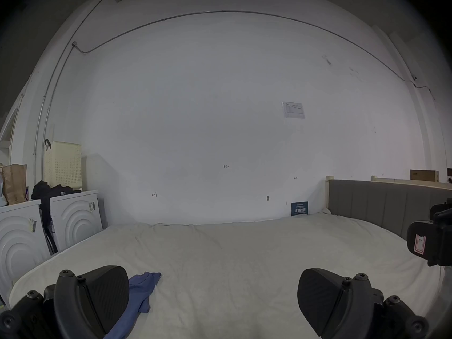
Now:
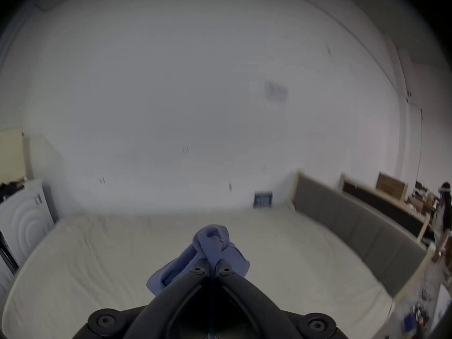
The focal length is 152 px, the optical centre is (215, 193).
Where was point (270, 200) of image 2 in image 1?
[306, 209]
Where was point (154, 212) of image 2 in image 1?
[200, 223]
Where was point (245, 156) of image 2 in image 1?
[278, 169]
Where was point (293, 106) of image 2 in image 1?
[311, 120]
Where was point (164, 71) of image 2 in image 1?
[203, 106]
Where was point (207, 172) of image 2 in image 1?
[246, 185]
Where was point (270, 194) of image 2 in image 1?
[306, 202]
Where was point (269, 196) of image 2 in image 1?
[305, 204]
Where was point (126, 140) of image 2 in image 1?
[176, 161]
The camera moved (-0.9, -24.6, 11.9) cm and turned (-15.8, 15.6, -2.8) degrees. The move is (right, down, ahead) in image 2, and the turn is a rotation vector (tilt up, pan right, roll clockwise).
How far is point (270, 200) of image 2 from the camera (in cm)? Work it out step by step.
In image 1: (306, 209)
Lens distortion: too large to triangulate
Depth by eye ≈ 128.1 cm
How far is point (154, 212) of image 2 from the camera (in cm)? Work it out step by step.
In image 1: (200, 223)
Lens distortion: small
Corrected for the turn = (200, 223) rotated by (15.8, -15.6, 2.8) degrees = (156, 179)
Disparity in y = 179 - 212 = -33 px
Pixels from centre = 179 - 193 = -14 px
Depth = (focal length × move down - pixels from centre × move ahead) / disparity = (152 × (-24.6) - (-14) × 11.9) / (-33) = (-3739.2 - (-166.6)) / (-33) = -3572.6 / (-33) = 108.3 cm
